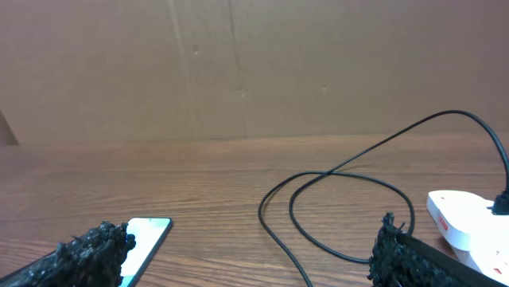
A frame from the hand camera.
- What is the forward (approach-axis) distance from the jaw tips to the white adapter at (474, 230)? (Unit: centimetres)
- About 12.3 cm.
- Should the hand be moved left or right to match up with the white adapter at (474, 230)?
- Right.
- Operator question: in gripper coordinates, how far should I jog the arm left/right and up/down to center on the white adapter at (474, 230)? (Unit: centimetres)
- Right: 21.8 cm; down: 11.2 cm.
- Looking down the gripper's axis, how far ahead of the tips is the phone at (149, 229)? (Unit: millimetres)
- About 220 mm.
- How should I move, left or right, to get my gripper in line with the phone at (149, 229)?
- Left.
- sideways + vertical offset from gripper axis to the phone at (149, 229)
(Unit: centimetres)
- Left: 15.4 cm; down: 20.5 cm.
